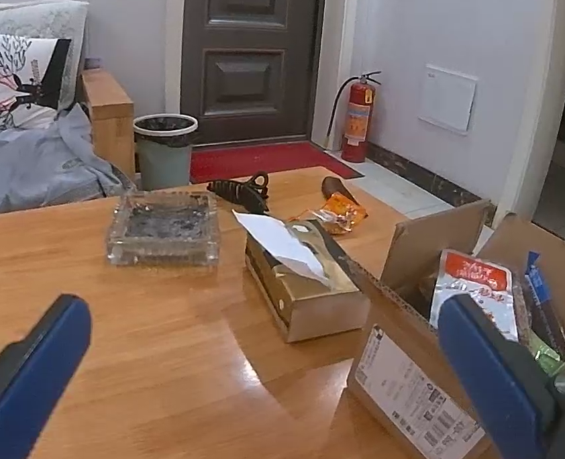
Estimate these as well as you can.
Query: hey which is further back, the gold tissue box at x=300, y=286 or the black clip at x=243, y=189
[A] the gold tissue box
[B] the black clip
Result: B
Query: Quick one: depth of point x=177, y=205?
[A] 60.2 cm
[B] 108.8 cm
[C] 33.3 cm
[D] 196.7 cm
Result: A
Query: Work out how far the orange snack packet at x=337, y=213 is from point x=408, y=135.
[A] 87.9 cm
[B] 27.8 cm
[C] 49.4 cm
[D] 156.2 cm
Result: D
